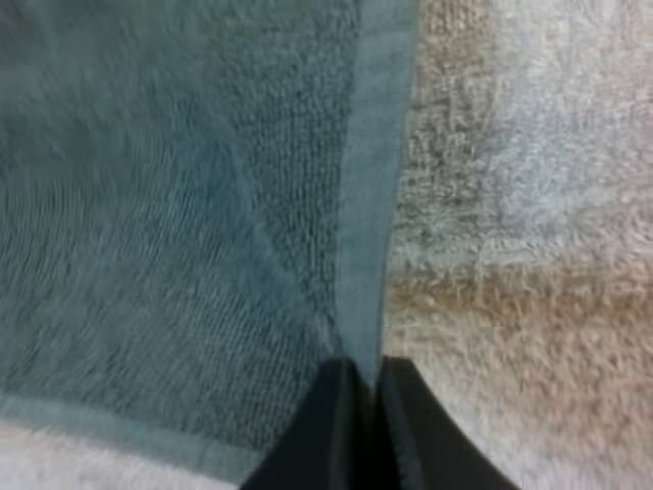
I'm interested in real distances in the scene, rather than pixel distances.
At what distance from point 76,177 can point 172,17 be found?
0.168ft

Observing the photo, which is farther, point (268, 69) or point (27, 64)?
point (27, 64)

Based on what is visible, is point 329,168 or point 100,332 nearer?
point 329,168

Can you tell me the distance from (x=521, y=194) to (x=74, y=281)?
0.417 ft

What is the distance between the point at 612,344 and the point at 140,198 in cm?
13.3

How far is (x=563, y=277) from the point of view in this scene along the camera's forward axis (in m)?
0.171

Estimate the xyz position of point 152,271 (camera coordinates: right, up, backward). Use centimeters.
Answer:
(-4.8, -0.4, -16.6)

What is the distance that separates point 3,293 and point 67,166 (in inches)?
1.69

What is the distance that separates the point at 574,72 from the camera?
16.6 cm

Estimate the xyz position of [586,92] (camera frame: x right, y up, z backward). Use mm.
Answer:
(67, 43, -166)

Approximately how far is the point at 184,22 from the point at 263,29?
23mm

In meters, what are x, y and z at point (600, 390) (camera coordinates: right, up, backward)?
(0.072, -0.037, -0.170)

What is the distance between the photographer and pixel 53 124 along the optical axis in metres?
0.174

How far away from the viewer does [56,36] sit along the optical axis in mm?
169

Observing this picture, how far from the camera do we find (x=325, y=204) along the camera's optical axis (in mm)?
144

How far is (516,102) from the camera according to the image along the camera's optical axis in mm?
172

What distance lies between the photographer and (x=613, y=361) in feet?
0.552

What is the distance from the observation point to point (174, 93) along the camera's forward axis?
16.1cm

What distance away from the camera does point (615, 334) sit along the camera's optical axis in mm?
167

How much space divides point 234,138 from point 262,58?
20 millimetres
